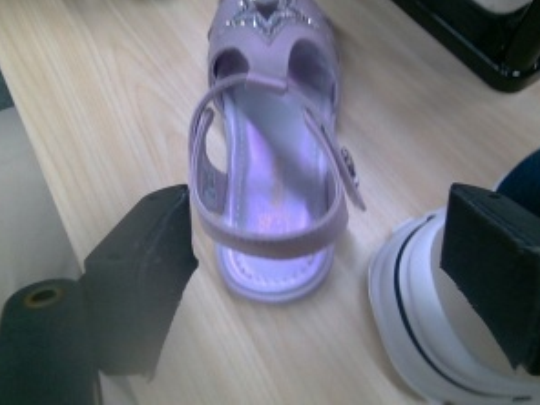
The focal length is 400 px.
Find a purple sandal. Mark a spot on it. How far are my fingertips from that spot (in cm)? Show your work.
Where the fingertips would meet: pixel (313, 216), depth ≈ 11.2 cm
Purple sandal: pixel (270, 208), depth ≈ 18.4 cm
Ahead = object depth - fingertip depth = 18.4 - 11.2 = 7.2 cm
Right of the fingertips ≈ -1.4 cm
Down from the fingertips ≈ 0.2 cm
Distance = √(ahead² + right² + down²) = √(7.2² + (-1.4)² + 0.2²) = 7.3 cm
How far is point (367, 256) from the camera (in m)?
0.185
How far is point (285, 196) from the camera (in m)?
0.186
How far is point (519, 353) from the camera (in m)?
0.074
